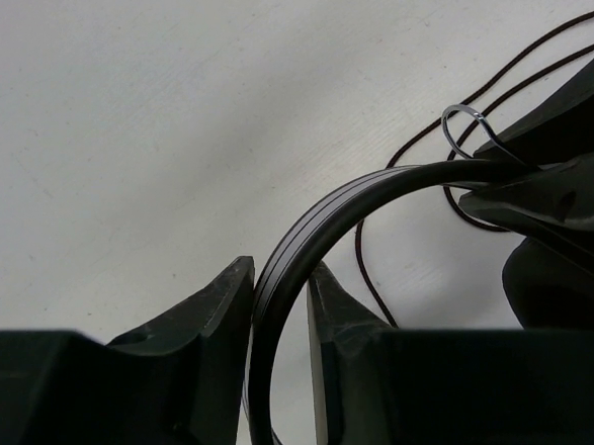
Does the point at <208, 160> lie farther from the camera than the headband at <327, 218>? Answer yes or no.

yes

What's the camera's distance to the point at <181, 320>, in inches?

3.4 inches

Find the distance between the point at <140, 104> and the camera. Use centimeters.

36.5 centimeters

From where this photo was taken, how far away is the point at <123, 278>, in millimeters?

369 millimeters

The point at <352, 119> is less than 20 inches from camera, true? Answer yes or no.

yes

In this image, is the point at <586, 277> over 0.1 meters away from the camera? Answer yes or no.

yes

